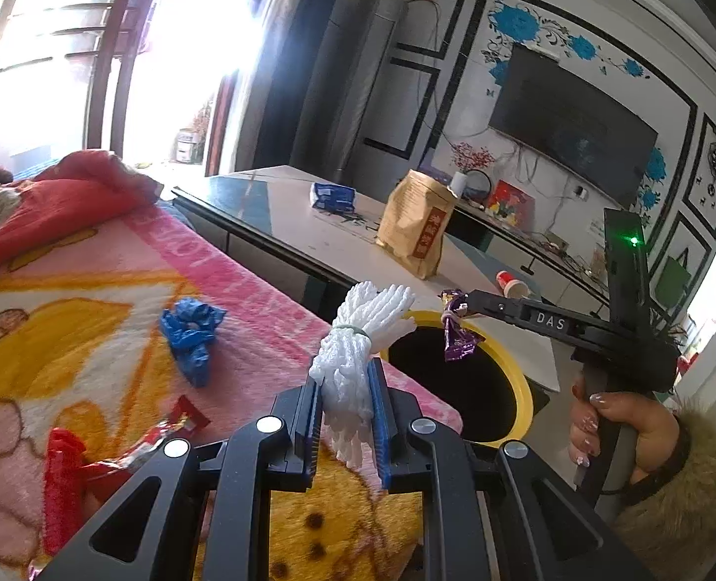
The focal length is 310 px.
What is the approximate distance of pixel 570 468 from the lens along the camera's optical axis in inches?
36.53

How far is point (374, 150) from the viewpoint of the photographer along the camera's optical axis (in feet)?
7.570

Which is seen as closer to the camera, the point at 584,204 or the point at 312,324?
the point at 312,324

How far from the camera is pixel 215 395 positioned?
0.219 meters

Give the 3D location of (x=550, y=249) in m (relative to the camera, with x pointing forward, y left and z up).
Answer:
(1.842, -1.373, 0.291)

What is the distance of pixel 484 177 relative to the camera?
6.596 feet

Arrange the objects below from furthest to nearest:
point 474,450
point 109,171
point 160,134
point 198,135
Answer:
point 198,135
point 160,134
point 109,171
point 474,450

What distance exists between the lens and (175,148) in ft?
7.634

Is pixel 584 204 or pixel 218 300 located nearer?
pixel 218 300

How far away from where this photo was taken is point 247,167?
171.0 cm

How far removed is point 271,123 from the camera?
166.0 cm

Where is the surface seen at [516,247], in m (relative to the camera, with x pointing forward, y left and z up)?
(1.761, -1.018, 0.279)

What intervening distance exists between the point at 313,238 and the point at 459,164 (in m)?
1.671

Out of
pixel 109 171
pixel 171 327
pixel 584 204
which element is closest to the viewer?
pixel 171 327

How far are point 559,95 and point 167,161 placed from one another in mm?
3389

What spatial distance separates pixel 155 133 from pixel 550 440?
3.417 m

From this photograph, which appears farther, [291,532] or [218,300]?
[218,300]

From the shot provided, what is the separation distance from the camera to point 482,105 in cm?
181.5

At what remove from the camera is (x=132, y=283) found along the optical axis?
0.917 ft

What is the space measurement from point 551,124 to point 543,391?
1.962 m

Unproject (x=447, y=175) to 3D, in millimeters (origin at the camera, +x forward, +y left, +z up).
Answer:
(2093, -669, 853)

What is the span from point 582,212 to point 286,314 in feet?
7.685

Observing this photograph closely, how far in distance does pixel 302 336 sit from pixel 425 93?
7.708ft
